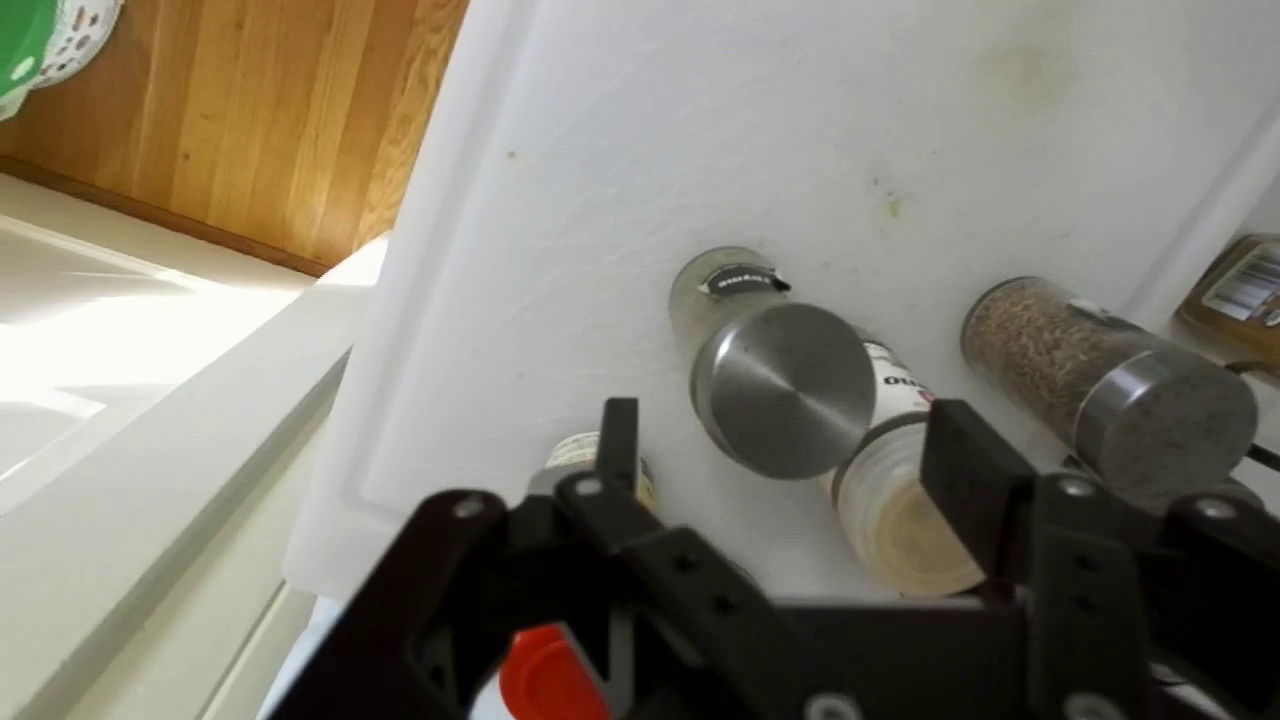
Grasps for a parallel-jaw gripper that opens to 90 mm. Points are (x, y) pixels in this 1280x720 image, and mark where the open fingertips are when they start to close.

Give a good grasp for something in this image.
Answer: [[660, 415], [882, 298]]

